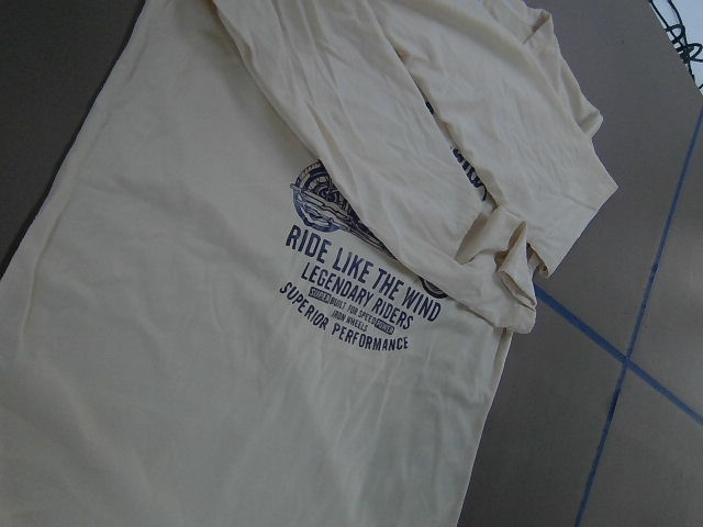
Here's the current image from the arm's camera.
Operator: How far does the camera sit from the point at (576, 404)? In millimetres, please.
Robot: 576 mm
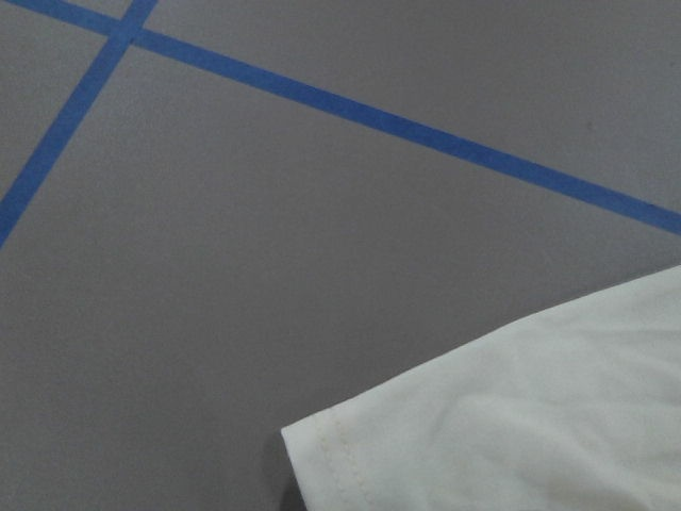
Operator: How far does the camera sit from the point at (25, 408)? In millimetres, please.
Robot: 167 mm
